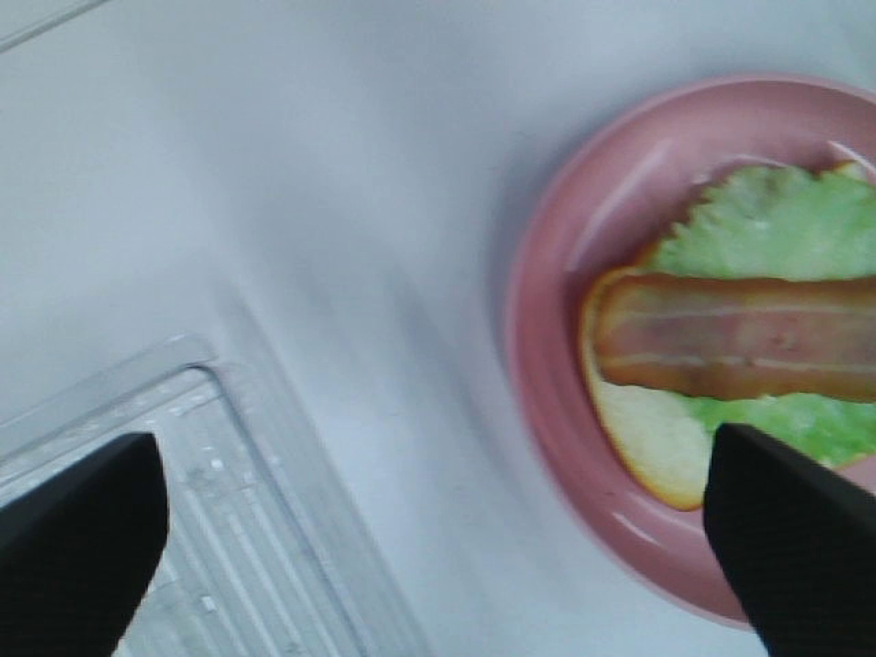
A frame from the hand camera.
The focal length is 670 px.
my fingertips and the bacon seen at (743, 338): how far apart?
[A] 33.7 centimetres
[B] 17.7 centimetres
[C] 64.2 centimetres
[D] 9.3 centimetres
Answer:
[B] 17.7 centimetres
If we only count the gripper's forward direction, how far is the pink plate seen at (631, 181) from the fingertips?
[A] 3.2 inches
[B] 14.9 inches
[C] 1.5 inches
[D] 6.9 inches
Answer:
[D] 6.9 inches
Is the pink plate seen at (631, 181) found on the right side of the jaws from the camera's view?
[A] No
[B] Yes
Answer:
[B] Yes
